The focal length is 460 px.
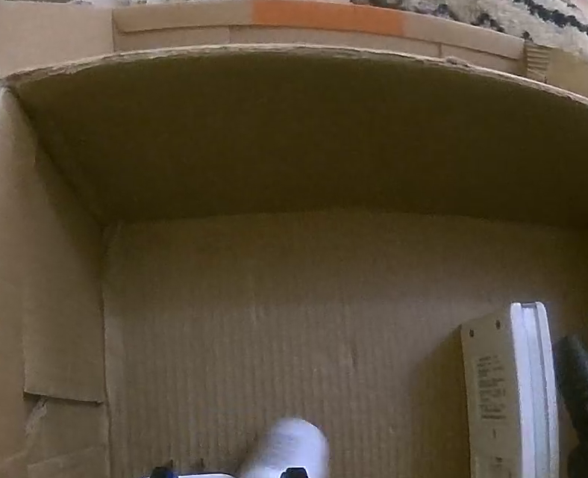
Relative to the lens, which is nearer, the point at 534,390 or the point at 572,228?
the point at 534,390

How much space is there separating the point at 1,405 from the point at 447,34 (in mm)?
331

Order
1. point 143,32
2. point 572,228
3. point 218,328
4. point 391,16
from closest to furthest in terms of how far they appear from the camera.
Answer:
point 218,328 < point 572,228 < point 143,32 < point 391,16

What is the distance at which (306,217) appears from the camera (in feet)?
0.69

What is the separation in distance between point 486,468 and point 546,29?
37.7cm

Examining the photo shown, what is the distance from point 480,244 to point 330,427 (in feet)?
0.39

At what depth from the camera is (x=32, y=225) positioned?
11.4cm

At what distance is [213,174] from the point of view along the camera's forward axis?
0.17 metres

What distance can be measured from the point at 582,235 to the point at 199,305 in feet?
0.73

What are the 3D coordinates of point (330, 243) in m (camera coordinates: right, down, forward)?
(0.017, 0.002, 0.209)

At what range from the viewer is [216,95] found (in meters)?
0.13

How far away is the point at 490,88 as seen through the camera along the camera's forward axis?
13.0 cm

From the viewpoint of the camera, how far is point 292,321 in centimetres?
19.4

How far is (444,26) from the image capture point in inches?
11.52

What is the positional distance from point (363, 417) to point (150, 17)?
26.0 centimetres

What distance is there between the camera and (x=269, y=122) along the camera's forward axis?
144 millimetres

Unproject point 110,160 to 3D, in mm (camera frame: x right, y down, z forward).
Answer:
(-61, -30, 149)

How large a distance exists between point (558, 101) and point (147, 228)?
173mm

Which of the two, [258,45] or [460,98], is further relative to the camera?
[460,98]

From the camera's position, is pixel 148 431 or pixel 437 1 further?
pixel 437 1

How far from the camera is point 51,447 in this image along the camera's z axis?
4.23 inches

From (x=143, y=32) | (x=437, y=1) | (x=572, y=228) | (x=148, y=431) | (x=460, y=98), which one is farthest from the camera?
(x=437, y=1)

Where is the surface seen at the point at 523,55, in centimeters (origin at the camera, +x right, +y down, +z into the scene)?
(17.5, -15.0, 30.3)
